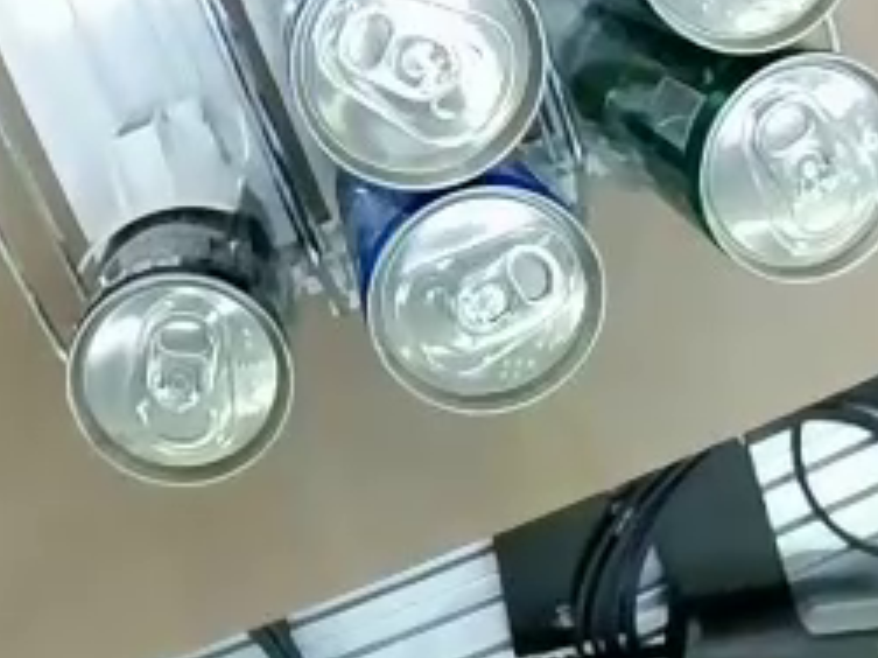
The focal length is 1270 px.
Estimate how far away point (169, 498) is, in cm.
43.2
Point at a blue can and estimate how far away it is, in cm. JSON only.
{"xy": [480, 274], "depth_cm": 26.4}
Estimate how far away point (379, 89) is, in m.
0.25
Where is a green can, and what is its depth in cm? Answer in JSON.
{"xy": [792, 159], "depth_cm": 26.3}
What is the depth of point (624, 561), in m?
0.61
